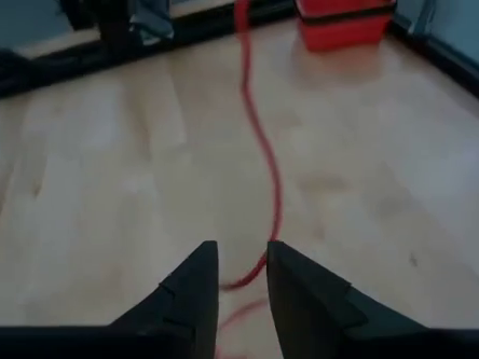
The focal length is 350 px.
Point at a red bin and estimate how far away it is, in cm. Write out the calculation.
Position in the image: (339, 23)
Edges: (298, 25), (386, 25)
Span in pixels = 386 - 298 = 88 px
True span ≈ 10.8 cm
Distance = focal length * true span / span in pixels = 350 * 10.8 / 88 = 43.0 cm
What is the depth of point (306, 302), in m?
0.071
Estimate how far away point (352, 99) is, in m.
0.389
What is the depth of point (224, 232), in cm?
30.4
